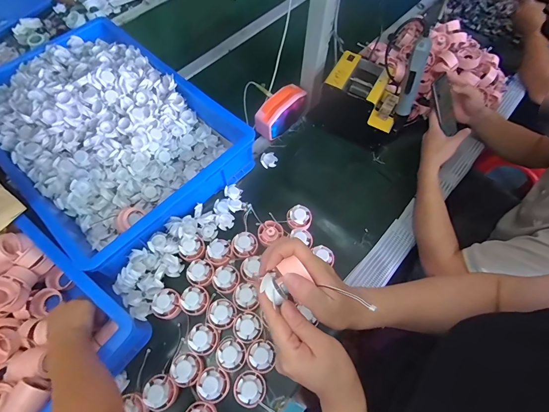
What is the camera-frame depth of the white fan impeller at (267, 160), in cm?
76.7
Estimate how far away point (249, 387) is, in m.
0.517
